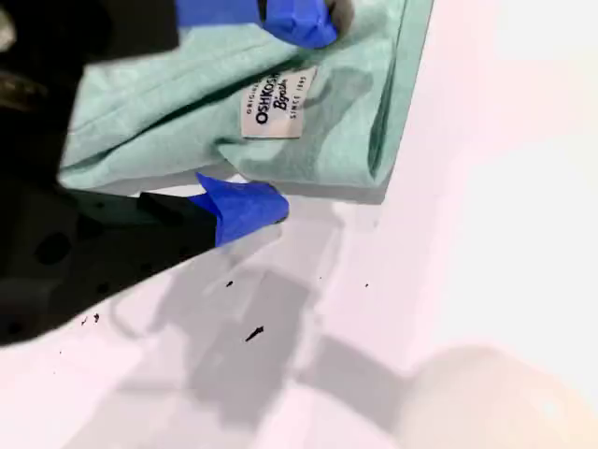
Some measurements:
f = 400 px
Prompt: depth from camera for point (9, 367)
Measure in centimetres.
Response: 18.4

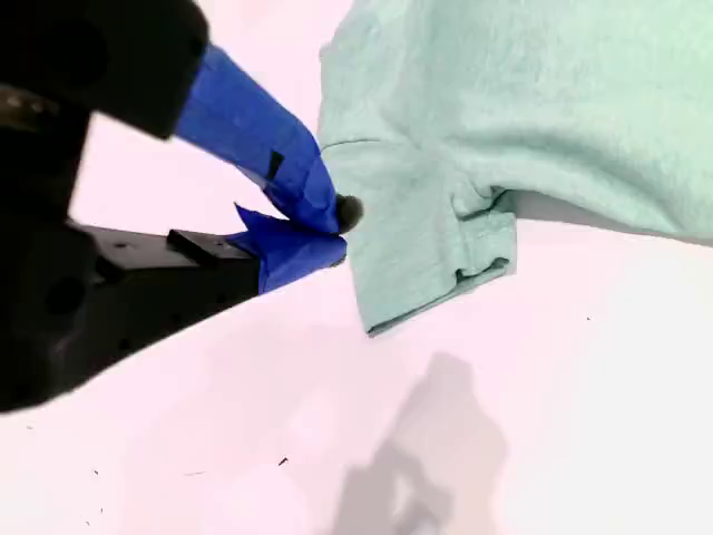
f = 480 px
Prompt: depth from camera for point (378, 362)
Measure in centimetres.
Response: 17.9

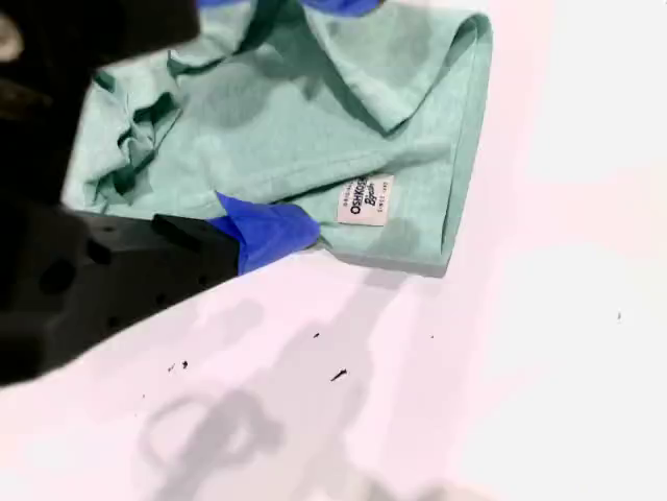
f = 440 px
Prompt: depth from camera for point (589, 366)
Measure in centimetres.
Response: 14.1

